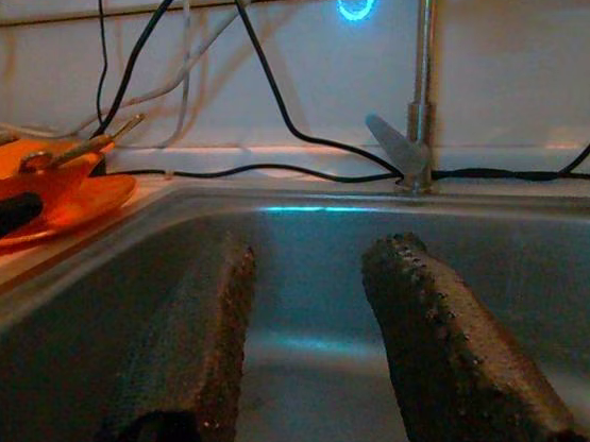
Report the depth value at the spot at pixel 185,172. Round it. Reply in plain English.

The spot at pixel 185,172 appears at a camera distance of 52 cm.

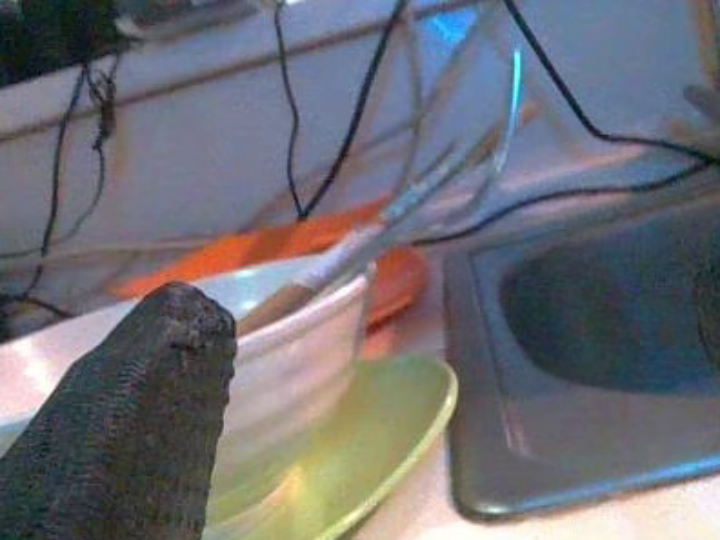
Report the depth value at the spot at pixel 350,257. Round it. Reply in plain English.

The spot at pixel 350,257 appears at a camera distance of 26 cm.

